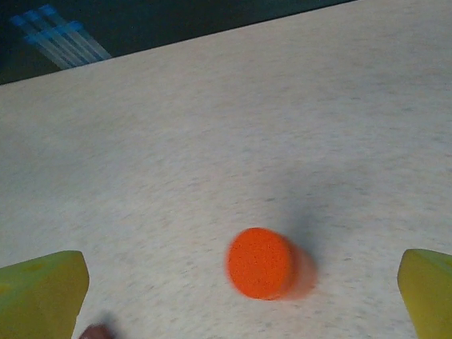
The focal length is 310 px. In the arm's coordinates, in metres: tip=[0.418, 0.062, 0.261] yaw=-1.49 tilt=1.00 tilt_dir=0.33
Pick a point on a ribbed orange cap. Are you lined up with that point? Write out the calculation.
Ribbed orange cap: pixel (260, 255)
Where the gripper would land, going straight down: (334, 300)
Offset right in the image ≈ -0.037 m
Offset up in the image ≈ 0.026 m
Image right, in the arm's axes = (cos(yaw), sin(yaw)) = (cos(-1.49), sin(-1.49)) = (0.081, -0.997)
Image up, in the arm's axes = (-sin(yaw), cos(yaw)) = (0.997, 0.081)
Move = offset right · image right + offset up · image up = -0.037 · (0.081, -0.997) + 0.026 · (0.997, 0.081) = (0.023, 0.039) m
New position = tip + move = (0.418, 0.062) + (0.023, 0.039) = (0.441, 0.101) m
Distance to move = √(0.023² + 0.039²) = 0.045 m
Lined up (within 0.02 m)? 0.045 ≥ 0.02, so no
